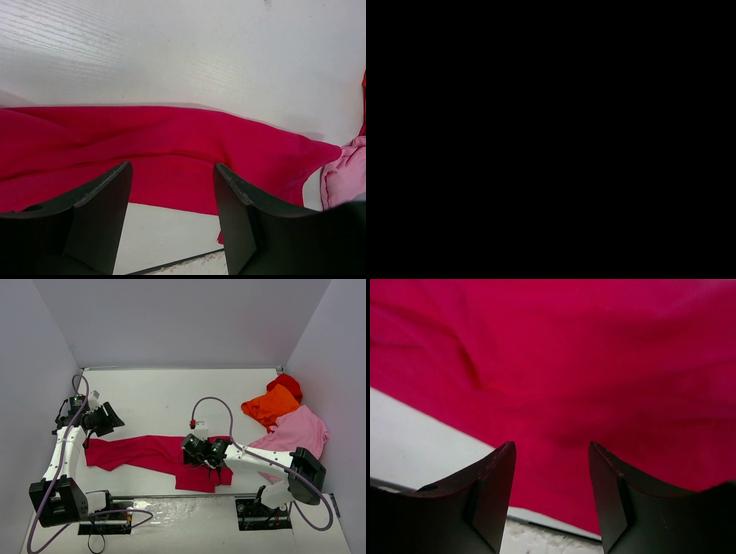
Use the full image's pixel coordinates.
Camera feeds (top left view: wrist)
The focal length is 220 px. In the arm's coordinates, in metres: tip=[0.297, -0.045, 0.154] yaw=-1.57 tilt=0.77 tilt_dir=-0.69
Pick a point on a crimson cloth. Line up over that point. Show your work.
Crimson cloth: at (171, 143)
Spot straight below the gripper: (116, 125)
Error right in the image ≈ 0.071 m
Error up in the image ≈ -0.033 m
Image right, in the arm's axes = (cos(yaw), sin(yaw)) = (cos(-1.57), sin(-1.57)) = (0.001, -1.000)
Image up, in the arm's axes = (-sin(yaw), cos(yaw)) = (1.000, 0.001)
Move = error right × image right + error up × image up = 0.071 × (0.001, -1.000) + (-0.033) × (1.000, 0.001) = (-0.033, -0.071) m
New position = tip + move = (0.297, -0.045) + (-0.033, -0.071) = (0.264, -0.116) m
Length of the move = √((-0.033)² + (-0.071)²) = 0.078 m
Lined up before the move (within 0.02 m)? 0.078 ≥ 0.02, so no
